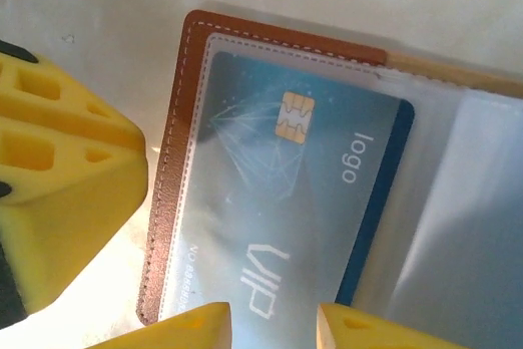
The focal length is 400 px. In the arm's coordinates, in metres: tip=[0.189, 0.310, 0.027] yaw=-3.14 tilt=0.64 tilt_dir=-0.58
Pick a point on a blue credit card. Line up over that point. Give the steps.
Blue credit card: at (298, 151)
Going straight down, the gripper lands at: (294, 307)
Gap right in the image ≈ 0.001 m
Gap up in the image ≈ 0.040 m
Image right, in the arm's axes = (cos(yaw), sin(yaw)) = (cos(-3.14), sin(-3.14)) = (-1.000, -0.002)
Image up, in the arm's axes = (-sin(yaw), cos(yaw)) = (0.002, -1.000)
Move = gap right × image right + gap up × image up = 0.001 × (-1.000, -0.002) + 0.040 × (0.002, -1.000) = (-0.001, -0.040) m
New position = tip + move = (0.189, 0.310) + (-0.001, -0.040) = (0.188, 0.270) m
Distance to move = √((-0.001)² + (-0.040)²) = 0.040 m
Already lined up (within 0.02 m)? 0.040 ≥ 0.02, so no
